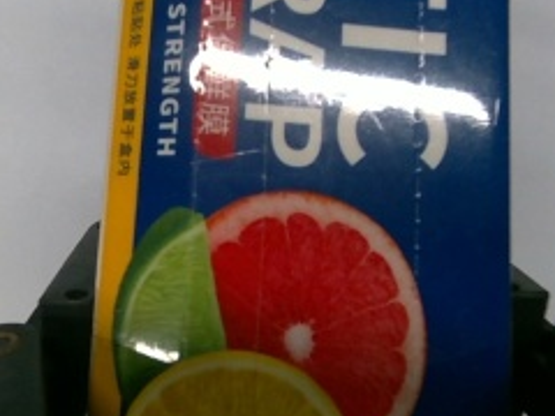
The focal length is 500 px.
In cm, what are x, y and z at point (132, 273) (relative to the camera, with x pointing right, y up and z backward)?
(-2.0, -0.9, -6.7)

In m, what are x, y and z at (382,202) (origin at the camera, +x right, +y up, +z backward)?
(0.014, 0.001, -0.072)

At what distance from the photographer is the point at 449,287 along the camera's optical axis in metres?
0.07

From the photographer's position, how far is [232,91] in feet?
0.23

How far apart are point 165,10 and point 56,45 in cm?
8.6

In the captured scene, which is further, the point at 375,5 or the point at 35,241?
the point at 35,241

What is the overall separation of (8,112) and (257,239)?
4.17 inches

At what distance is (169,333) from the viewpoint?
66 mm

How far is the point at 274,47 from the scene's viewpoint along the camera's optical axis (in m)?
0.07

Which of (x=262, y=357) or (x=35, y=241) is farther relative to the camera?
(x=35, y=241)

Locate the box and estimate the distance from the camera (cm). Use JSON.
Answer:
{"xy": [317, 220], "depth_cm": 7.0}

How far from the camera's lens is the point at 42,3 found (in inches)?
5.55

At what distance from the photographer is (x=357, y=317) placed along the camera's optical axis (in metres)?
0.07

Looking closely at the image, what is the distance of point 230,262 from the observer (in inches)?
2.67

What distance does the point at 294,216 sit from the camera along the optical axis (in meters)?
0.07

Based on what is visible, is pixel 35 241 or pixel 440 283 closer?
pixel 440 283

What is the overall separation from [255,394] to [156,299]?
0.059 ft
